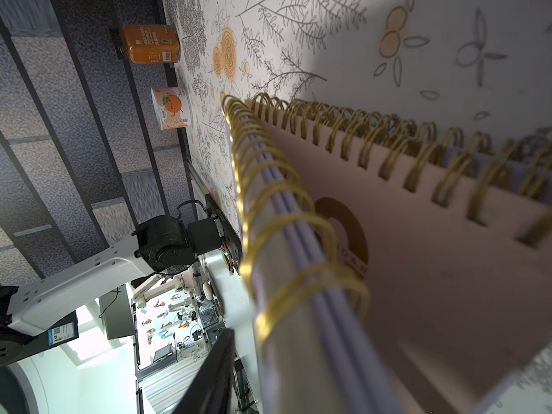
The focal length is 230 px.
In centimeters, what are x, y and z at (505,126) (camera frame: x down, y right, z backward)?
(-2.4, 7.3, -7.7)

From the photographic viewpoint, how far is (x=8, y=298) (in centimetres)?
32.2

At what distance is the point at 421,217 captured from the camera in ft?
0.211

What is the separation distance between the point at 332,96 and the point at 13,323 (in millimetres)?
489

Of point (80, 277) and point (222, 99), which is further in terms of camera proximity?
point (80, 277)

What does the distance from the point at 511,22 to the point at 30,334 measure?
566mm

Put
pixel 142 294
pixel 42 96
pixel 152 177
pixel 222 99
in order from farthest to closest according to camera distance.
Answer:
pixel 142 294 > pixel 152 177 > pixel 42 96 > pixel 222 99

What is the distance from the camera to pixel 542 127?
70 mm

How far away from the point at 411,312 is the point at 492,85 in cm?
7.2

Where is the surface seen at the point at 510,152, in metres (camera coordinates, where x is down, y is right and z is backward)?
(-0.016, 0.073, -0.075)

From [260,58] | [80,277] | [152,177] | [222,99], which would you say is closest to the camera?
[260,58]

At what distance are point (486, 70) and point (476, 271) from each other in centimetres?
6.3

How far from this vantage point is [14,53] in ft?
1.383

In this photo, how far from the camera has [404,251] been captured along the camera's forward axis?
0.232ft

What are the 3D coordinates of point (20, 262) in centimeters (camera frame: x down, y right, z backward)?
(13.6, -67.0, -57.9)

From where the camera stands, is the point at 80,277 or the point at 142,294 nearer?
the point at 80,277

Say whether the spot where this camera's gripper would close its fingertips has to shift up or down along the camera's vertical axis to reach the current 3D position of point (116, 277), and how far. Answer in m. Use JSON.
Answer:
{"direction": "down", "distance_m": 0.056}

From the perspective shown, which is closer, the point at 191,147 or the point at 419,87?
the point at 419,87

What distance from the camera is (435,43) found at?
8.7 centimetres

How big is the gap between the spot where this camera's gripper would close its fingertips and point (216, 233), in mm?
369

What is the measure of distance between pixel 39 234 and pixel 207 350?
115.34 inches

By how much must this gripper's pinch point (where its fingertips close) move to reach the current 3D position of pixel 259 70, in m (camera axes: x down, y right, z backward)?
(-0.161, -0.011, -0.104)

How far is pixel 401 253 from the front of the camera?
0.235 ft

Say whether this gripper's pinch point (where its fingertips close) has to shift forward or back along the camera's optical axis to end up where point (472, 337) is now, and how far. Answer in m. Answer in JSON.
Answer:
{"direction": "back", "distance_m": 0.035}

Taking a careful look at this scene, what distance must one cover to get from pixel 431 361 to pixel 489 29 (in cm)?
9.6

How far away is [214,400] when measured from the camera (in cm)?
6.8

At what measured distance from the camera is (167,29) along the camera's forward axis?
0.407 metres
